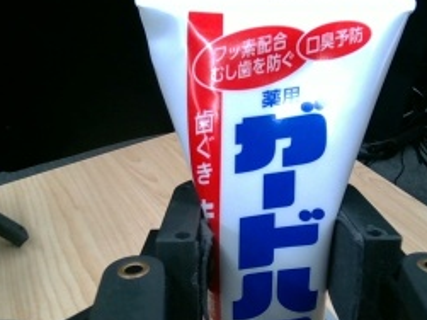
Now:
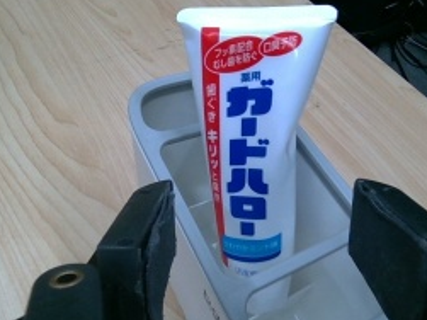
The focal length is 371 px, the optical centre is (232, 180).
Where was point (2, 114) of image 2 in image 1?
[55, 294]
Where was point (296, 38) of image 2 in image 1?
moved
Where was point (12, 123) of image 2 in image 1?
[64, 303]
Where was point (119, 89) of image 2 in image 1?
hidden
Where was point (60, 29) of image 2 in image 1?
[108, 201]
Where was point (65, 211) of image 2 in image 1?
out of view
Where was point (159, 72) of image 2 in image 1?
hidden
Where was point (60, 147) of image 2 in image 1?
out of view
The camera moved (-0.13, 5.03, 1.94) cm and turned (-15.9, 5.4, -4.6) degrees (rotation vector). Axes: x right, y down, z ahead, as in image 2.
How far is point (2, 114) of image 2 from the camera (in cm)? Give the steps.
In image 1: (55, 294)
Lens distortion: small
Corrected for the turn = (55, 294) rotated by (15.9, -5.4, 4.6) degrees = (13, 175)
Parallax in y = 175 - 114 = 61 px
Pixels from centre = 175 - 180 = -5 px
Depth = (focal length · move down - pixels from centre · move ahead) / parallax = (371 · 5.03 - (-5) · 1.94) / 61 = (1866.13 - (-9.7)) / 61 = 1875.83 / 61 = 30.8 cm
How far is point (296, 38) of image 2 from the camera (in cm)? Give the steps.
In image 1: it moved, so can't triangulate
Depth ≈ 13.6 cm
